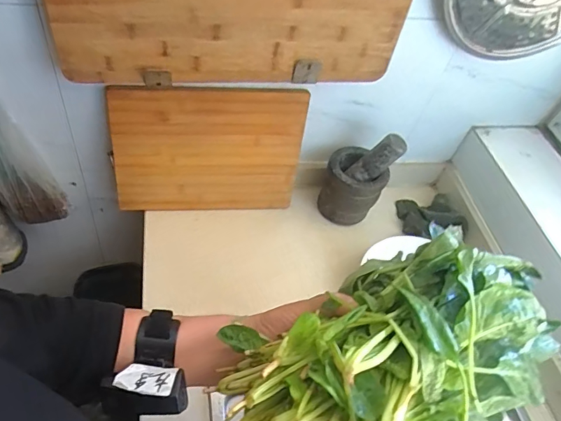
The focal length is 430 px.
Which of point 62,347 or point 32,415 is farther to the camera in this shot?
point 62,347

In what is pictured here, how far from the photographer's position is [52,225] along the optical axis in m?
0.825

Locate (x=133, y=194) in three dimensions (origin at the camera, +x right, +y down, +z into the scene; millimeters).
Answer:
(-257, -26, 719)

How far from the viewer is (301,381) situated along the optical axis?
0.933 feet

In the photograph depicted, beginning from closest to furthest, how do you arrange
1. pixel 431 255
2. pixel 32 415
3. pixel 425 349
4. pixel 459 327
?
pixel 32 415
pixel 425 349
pixel 459 327
pixel 431 255

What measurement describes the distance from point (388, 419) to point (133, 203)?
1.934 ft

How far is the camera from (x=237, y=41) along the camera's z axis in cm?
57.9

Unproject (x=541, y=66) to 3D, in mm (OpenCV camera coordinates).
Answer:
(413, -228, 777)

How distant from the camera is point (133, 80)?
59.3cm

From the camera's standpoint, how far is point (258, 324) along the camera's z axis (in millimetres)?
380

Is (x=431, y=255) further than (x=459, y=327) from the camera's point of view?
Yes

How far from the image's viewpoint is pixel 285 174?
0.766m

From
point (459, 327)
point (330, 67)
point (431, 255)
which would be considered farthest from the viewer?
point (330, 67)

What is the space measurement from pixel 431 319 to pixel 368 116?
534mm

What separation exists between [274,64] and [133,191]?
0.312 meters

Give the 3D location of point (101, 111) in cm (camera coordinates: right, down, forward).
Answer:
(-28.2, -15.4, 65.4)

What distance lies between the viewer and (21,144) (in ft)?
2.011

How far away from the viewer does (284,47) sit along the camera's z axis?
1.967 feet

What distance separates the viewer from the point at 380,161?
0.744 metres

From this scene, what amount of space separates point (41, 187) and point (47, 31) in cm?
26.2

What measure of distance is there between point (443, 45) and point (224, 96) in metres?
0.337

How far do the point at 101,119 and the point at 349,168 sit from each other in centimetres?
42.7

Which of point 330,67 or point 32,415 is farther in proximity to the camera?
point 330,67
